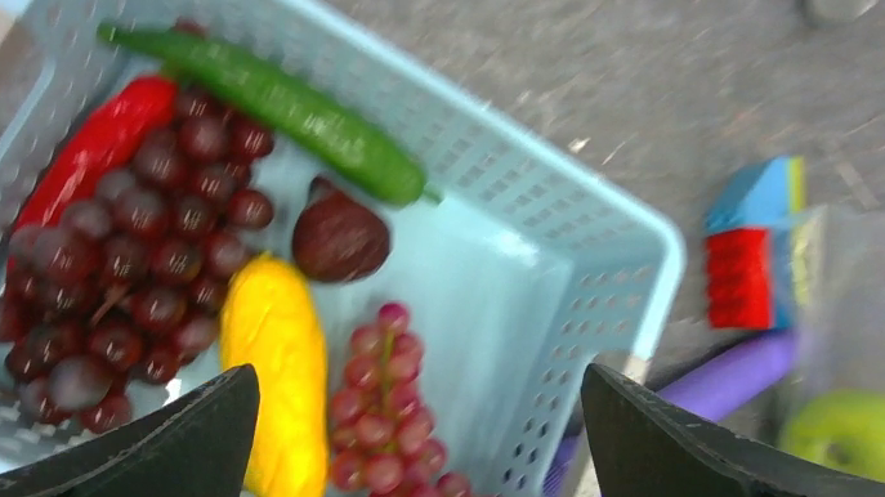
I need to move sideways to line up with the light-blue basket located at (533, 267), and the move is 0.067 m to the right.
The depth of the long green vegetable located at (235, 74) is 0.238 m.
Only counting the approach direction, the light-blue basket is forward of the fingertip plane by 0.151 m.
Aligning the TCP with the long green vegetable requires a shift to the left.
